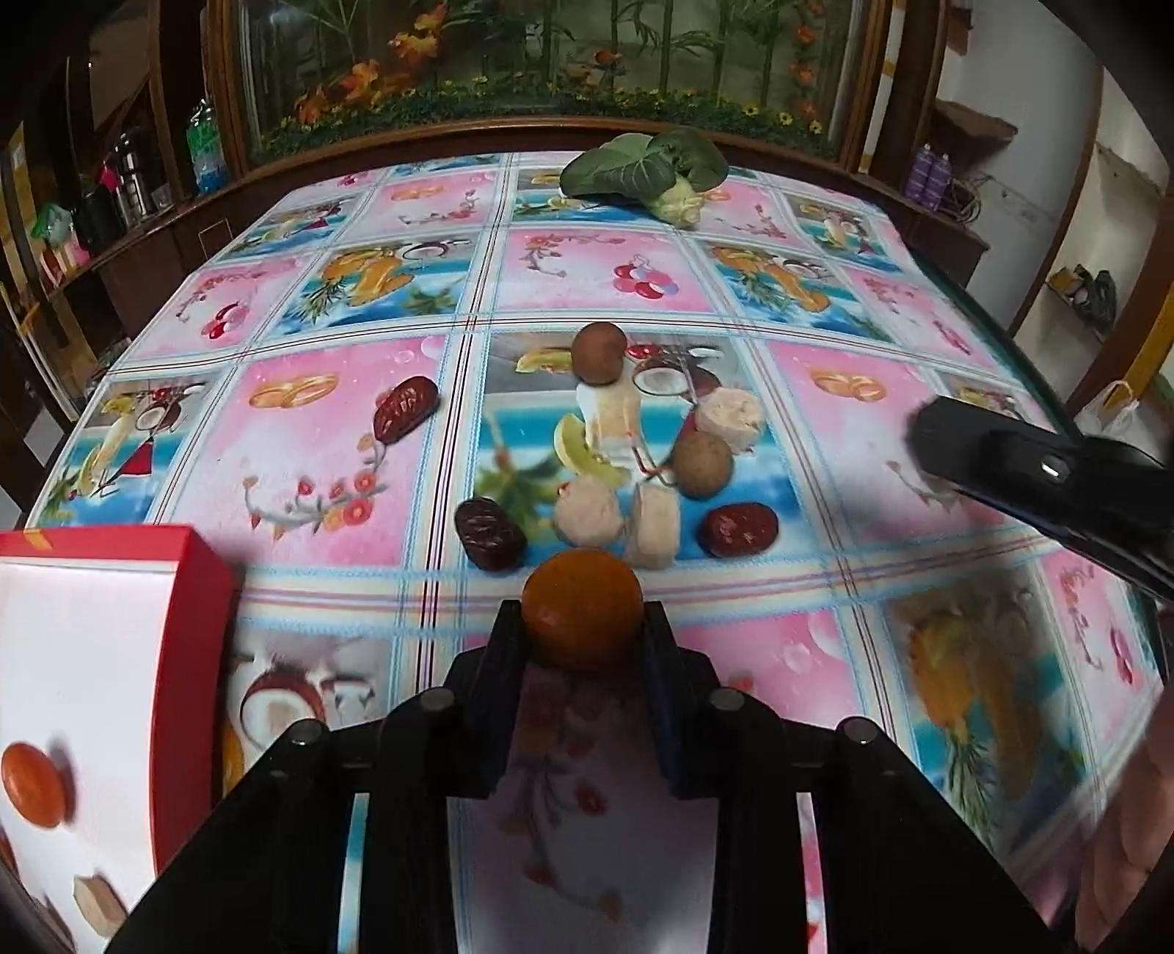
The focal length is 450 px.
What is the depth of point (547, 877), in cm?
8.6
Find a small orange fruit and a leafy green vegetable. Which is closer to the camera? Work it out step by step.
Small orange fruit: at (583, 608), depth ≈ 10.5 cm
Leafy green vegetable: at (646, 172), depth ≈ 29.7 cm
Depths: 10.5 < 29.7
Answer: small orange fruit
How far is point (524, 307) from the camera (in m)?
0.228
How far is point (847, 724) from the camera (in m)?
0.063
